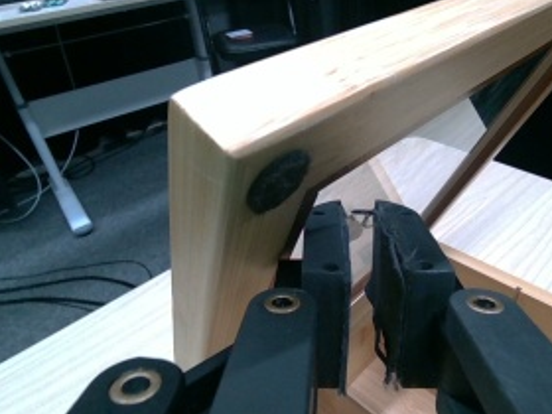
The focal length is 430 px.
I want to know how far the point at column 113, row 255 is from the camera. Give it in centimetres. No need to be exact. ~154 cm
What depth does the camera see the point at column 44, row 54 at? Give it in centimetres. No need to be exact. ~168 cm
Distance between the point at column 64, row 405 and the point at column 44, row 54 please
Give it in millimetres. ~1664 mm
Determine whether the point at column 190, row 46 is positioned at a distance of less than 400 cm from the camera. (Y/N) Y
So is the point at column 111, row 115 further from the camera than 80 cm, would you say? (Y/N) Y
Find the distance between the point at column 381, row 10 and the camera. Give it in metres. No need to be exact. ~1.19 m
